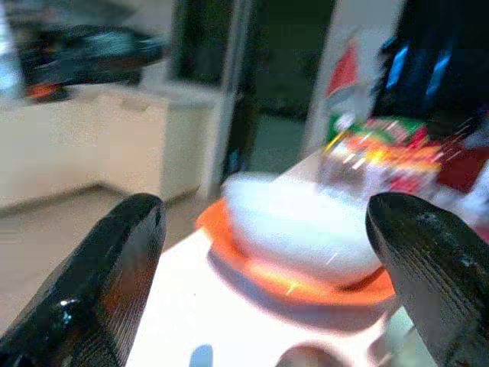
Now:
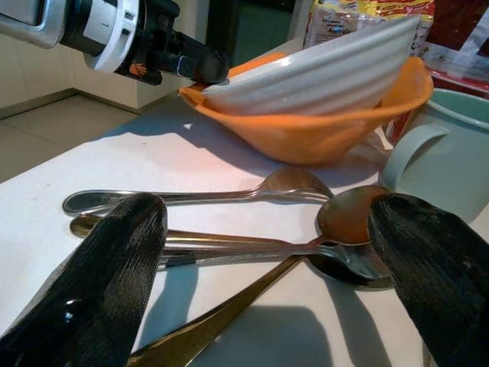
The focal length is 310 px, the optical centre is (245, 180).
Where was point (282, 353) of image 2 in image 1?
out of view
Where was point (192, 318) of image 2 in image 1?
out of view
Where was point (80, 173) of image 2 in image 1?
hidden
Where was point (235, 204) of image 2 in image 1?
out of view
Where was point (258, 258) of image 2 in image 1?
out of view
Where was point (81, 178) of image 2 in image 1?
hidden
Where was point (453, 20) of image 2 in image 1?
[458, 170]
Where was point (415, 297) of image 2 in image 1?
on the gripper
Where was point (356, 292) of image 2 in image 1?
out of view
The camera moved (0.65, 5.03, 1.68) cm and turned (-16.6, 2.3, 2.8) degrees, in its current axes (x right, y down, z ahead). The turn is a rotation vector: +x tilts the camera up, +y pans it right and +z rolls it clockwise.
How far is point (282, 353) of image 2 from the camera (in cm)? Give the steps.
Same point in image 1: out of view, so can't triangulate
Depth by eye ≈ 12.5 cm
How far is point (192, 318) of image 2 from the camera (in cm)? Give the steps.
Same point in image 1: out of view, so can't triangulate
Depth by eye ≈ 13.3 cm
